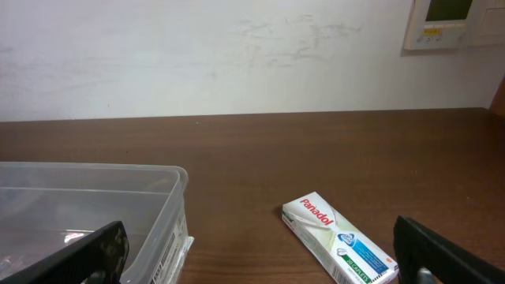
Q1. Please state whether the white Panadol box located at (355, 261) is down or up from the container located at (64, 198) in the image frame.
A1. Down.

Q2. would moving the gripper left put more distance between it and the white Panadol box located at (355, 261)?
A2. Yes.

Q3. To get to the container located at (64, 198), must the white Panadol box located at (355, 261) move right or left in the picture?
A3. Left.

